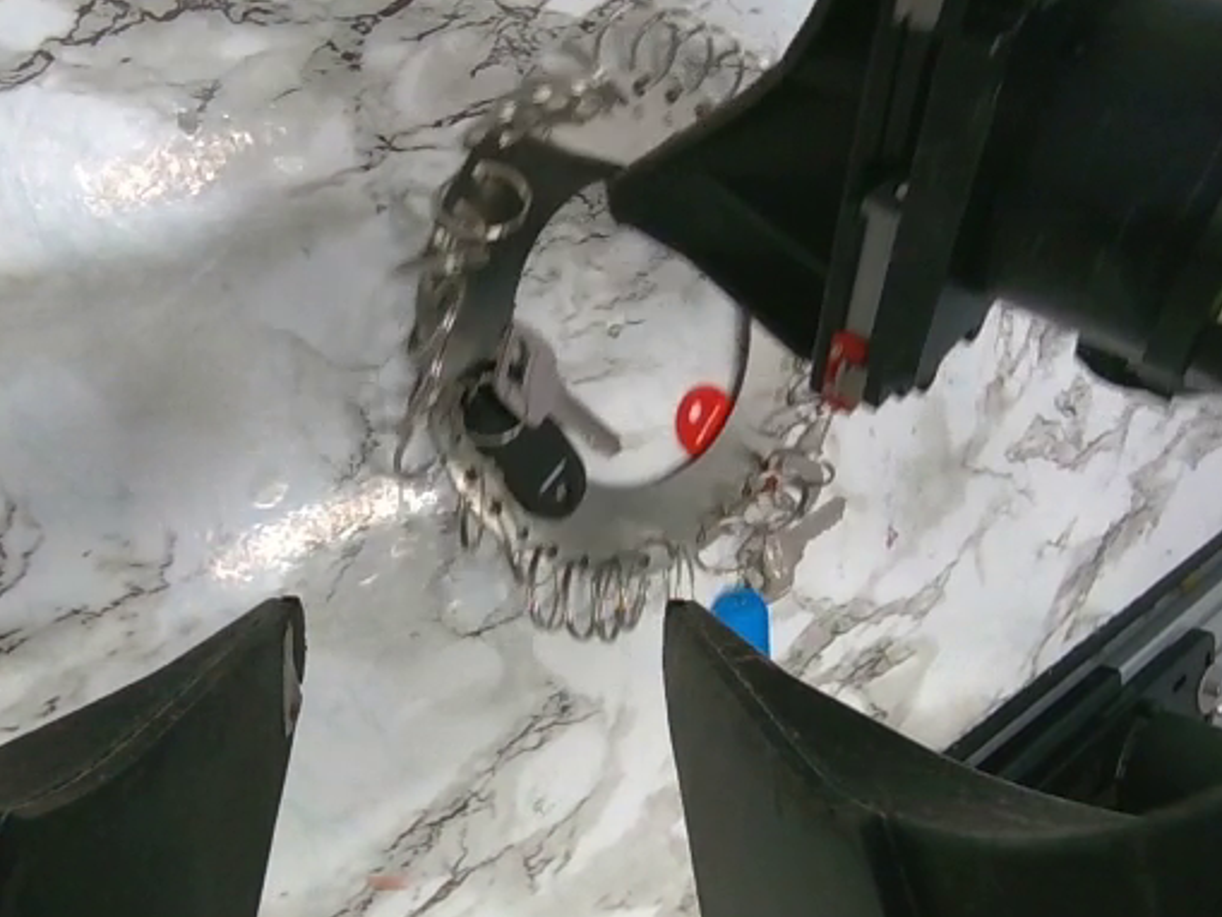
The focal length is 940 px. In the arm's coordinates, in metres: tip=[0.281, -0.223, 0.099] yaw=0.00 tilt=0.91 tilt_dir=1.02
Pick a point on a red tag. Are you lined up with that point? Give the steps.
Red tag: pixel (702, 409)
Spot straight below the gripper: (286, 543)
Gap right in the picture ≈ 0.132 m
Gap up in the picture ≈ 0.028 m
Picture right, in the arm's axes = (cos(yaw), sin(yaw)) = (cos(0.00), sin(0.00)) = (1.000, 0.000)
Picture up, in the arm's axes = (-sin(yaw), cos(yaw)) = (0.000, 1.000)
Move = gap right × picture right + gap up × picture up = 0.132 × (1.000, 0.000) + 0.028 × (0.000, 1.000) = (0.132, 0.028) m
Goal = tip + move = (0.281, -0.223) + (0.132, 0.028) = (0.413, -0.195) m
Distance to move = √(0.132² + 0.028²) = 0.135 m
Lined up (within 0.02 m)? 0.135 ≥ 0.02, so no
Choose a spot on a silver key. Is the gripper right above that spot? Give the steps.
Silver key: pixel (526, 373)
Spot straight below the gripper: (286, 543)
Gap right in the picture ≈ 0.066 m
Gap up in the picture ≈ 0.039 m
Picture right, in the arm's axes = (cos(yaw), sin(yaw)) = (cos(0.00), sin(0.00)) = (1.000, 0.000)
Picture up, in the arm's axes = (-sin(yaw), cos(yaw)) = (0.000, 1.000)
Move = gap right × picture right + gap up × picture up = 0.066 × (1.000, 0.000) + 0.039 × (0.000, 1.000) = (0.066, 0.039) m
Goal = tip + move = (0.281, -0.223) + (0.066, 0.039) = (0.347, -0.184) m
Distance to move = √(0.066² + 0.039²) = 0.077 m
Lined up (within 0.02 m)? 0.077 ≥ 0.02, so no
